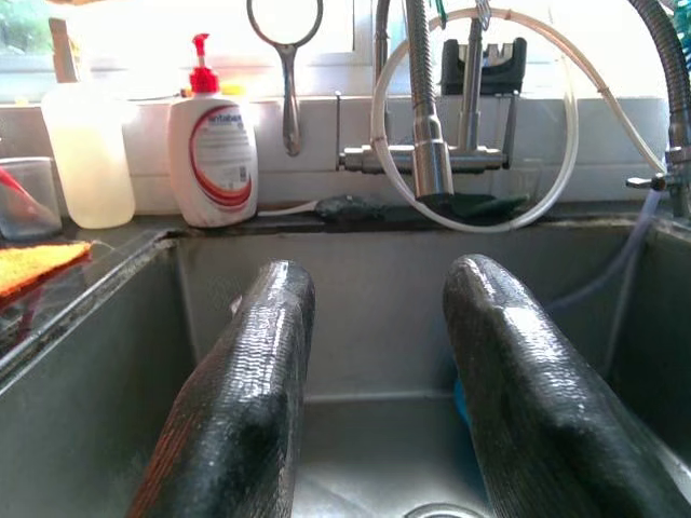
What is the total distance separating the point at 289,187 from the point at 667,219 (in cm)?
41.3

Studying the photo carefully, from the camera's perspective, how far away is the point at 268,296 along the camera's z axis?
0.262 ft

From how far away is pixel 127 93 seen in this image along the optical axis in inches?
21.09

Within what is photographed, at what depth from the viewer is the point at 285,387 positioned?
0.062m

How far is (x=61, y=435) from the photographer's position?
25.9cm

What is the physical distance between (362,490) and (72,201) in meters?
0.418

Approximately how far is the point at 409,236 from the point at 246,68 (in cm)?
29.4

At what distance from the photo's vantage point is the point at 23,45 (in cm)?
52.8

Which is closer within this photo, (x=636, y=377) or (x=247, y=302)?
(x=247, y=302)

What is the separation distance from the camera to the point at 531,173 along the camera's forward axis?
483 millimetres

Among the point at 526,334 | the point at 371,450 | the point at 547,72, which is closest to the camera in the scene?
the point at 526,334

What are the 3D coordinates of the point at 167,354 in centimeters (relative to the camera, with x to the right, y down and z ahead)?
(-17.7, 9.9, 41.9)

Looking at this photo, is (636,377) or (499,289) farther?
(636,377)

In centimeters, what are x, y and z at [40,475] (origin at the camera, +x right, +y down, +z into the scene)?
(-17.4, 12.7, 24.1)

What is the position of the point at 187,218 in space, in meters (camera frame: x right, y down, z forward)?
(-0.170, -0.037, 0.454)

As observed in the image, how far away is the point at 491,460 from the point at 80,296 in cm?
31.6

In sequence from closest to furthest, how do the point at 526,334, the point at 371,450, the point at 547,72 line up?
the point at 526,334 → the point at 371,450 → the point at 547,72

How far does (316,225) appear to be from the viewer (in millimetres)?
460

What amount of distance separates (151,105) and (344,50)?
0.240 m

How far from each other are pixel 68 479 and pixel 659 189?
17.83 inches

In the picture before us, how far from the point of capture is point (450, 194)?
9.87 inches

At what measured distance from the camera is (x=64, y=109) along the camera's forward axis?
42.2 cm

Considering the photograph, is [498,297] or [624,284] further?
[624,284]
